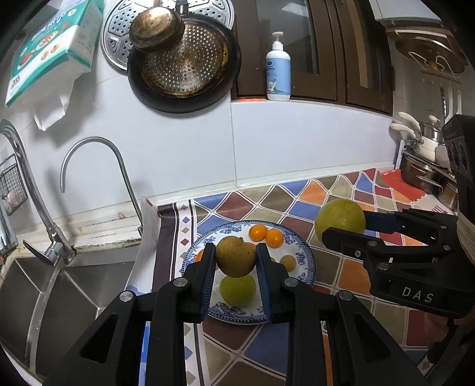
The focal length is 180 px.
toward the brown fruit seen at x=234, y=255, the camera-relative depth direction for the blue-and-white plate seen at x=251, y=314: closer
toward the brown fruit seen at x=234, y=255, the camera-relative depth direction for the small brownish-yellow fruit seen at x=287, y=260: closer
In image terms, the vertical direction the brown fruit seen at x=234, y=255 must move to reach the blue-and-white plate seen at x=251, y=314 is down.
